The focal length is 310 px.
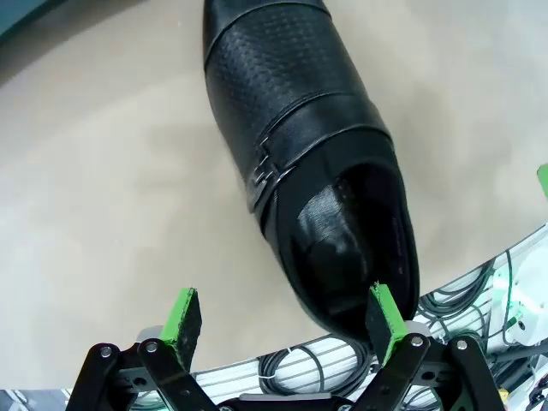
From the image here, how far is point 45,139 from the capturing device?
0.19 m

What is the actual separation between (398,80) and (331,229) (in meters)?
0.14

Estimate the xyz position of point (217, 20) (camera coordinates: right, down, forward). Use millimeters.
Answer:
(-35, -116, 165)

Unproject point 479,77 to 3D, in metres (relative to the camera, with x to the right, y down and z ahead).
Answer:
(0.186, -0.119, 0.218)

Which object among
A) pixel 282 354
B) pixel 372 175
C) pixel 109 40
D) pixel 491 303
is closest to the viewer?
pixel 372 175

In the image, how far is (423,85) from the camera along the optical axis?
0.21 metres

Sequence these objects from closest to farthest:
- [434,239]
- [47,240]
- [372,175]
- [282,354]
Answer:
[372,175] < [47,240] < [434,239] < [282,354]

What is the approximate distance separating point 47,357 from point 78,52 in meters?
0.30

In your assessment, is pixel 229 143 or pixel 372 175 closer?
pixel 372 175

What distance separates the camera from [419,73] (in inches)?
8.38

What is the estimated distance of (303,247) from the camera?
0.15 meters

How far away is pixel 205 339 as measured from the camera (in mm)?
246

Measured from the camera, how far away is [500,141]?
0.768ft

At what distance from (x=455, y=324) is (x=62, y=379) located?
0.60 meters

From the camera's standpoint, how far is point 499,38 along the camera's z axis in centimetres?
21.0

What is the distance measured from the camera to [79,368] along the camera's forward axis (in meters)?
0.24

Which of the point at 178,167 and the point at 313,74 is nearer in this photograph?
the point at 313,74

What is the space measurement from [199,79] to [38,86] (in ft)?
0.46

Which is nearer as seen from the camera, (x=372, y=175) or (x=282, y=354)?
(x=372, y=175)

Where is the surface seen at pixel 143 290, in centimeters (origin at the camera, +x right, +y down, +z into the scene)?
(-10.6, 6.6, 23.0)

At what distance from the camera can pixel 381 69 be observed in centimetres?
21.0

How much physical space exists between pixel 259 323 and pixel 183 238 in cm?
9.5

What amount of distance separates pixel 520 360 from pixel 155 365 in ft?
2.71
